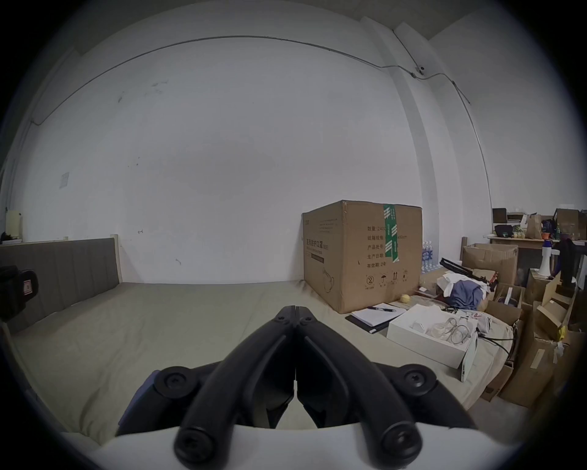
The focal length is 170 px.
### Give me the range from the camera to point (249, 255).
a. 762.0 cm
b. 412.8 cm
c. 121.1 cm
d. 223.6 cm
c

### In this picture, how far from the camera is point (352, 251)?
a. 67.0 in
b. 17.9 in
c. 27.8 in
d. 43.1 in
c

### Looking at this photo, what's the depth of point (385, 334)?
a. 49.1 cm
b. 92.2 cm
a

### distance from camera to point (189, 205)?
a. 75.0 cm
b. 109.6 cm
b

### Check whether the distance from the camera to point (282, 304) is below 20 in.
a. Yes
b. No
b

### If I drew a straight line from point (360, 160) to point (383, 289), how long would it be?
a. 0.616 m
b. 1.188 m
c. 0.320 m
b

